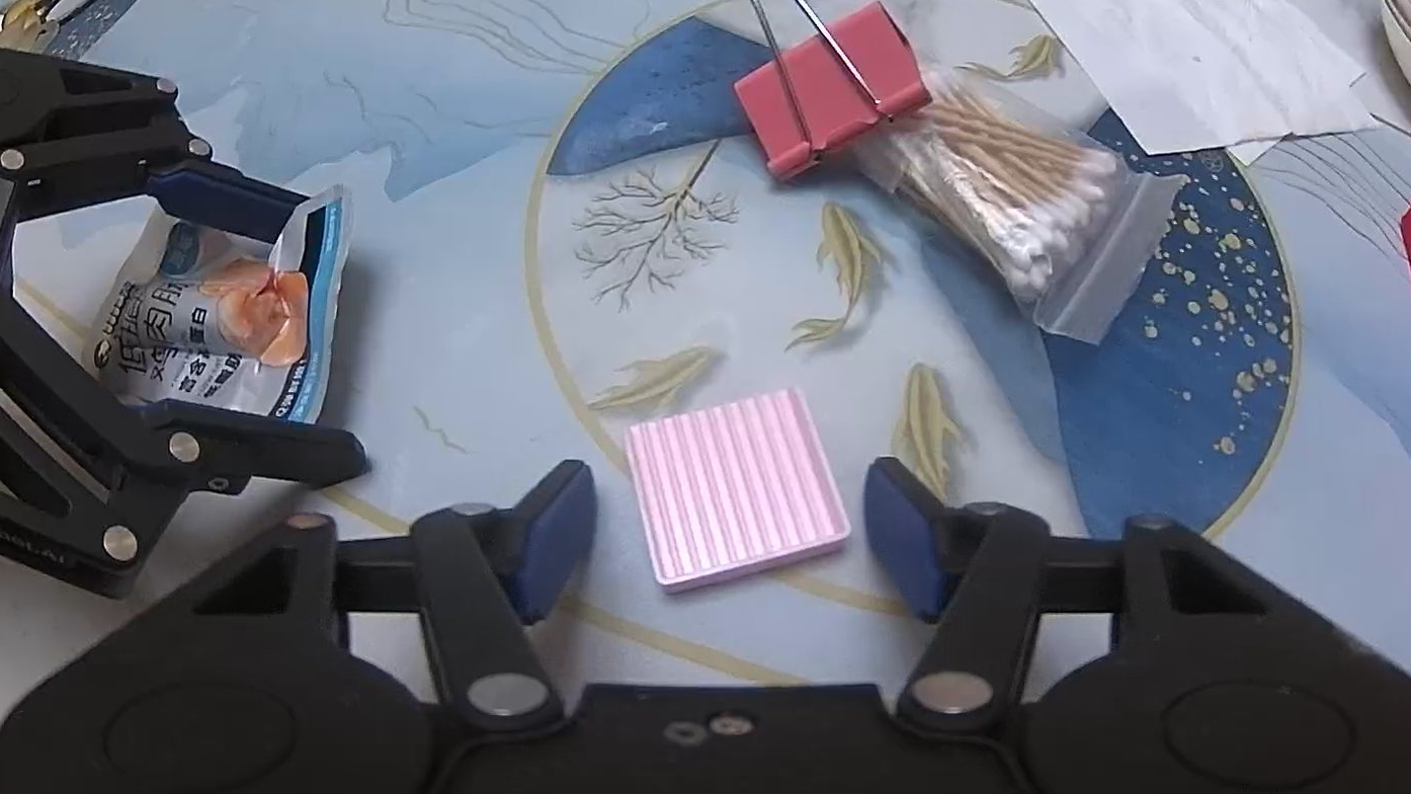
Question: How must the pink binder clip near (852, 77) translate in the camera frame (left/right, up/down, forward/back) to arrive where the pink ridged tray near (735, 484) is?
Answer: 1.3 in left, 4.1 in down, 1.4 in back

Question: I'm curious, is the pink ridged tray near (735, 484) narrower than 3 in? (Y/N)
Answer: Y

